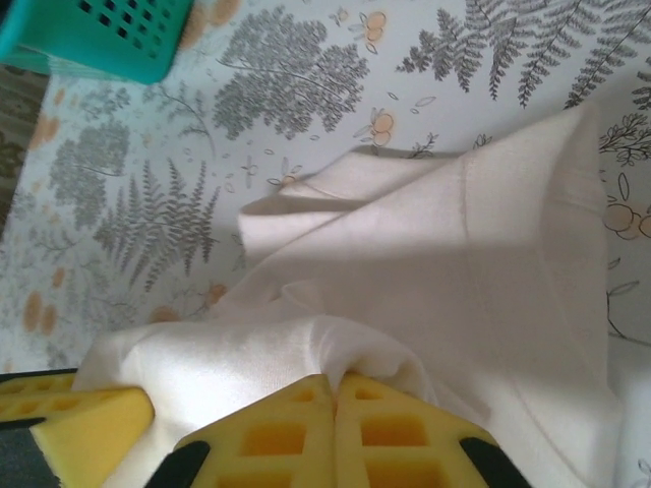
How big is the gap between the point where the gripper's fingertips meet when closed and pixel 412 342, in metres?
0.06

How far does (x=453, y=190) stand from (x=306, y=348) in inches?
2.95

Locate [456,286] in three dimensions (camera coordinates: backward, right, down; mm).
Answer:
(-143, 46, 15)

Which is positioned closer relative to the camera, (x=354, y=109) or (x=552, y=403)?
(x=552, y=403)

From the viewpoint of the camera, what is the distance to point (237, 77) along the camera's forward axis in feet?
0.87

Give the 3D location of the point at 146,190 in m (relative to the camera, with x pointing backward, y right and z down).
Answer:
(-0.302, -0.139, -0.041)

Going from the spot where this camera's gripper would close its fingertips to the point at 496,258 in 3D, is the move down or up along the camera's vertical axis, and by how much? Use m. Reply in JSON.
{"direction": "up", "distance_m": 0.030}

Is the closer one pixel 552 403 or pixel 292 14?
pixel 552 403

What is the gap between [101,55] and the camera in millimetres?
268

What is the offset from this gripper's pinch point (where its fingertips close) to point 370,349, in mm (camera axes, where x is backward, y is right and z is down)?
(-8, 10, -9)

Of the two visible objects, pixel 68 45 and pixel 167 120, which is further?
pixel 167 120

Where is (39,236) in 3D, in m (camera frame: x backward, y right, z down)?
(-0.405, -0.298, -0.008)

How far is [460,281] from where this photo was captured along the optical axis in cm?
14.2

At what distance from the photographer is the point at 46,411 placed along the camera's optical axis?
0.14m

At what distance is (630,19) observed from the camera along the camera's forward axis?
0.14 m

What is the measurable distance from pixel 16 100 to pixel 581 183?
2.089 feet

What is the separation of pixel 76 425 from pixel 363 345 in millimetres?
112

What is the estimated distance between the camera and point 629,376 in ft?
0.41

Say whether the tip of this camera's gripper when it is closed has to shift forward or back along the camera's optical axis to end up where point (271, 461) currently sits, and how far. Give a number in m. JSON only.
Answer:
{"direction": "back", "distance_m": 0.034}

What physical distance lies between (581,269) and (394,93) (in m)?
0.12

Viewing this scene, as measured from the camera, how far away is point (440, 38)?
0.600ft

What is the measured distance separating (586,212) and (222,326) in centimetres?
13.3

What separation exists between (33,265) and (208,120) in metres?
0.28

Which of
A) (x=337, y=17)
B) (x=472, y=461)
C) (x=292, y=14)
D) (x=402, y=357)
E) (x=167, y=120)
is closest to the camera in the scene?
(x=472, y=461)

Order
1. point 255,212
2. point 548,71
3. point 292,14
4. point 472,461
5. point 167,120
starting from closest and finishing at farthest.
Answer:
point 472,461 < point 548,71 < point 255,212 < point 292,14 < point 167,120

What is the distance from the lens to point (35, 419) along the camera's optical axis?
0.454 feet

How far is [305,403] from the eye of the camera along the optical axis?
0.08m
